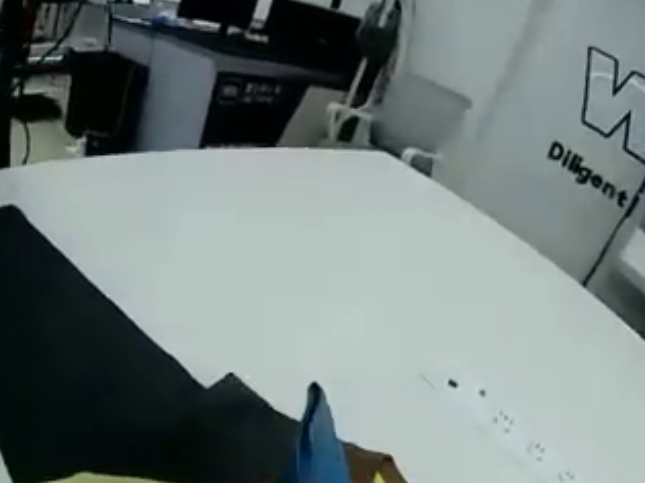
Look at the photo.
range to the point at (508, 451) (metres) = 0.3
the point at (482, 138) z-depth (metres) = 2.4
Euclidean the point at (404, 93)–the point at (304, 144) (metres) = 0.7
depth to the point at (431, 107) (metres) = 2.1
camera-to-point at (238, 367) distance (metres) = 0.3
point-to-point distance the point at (238, 367)–the point at (482, 138) (metres) = 2.4
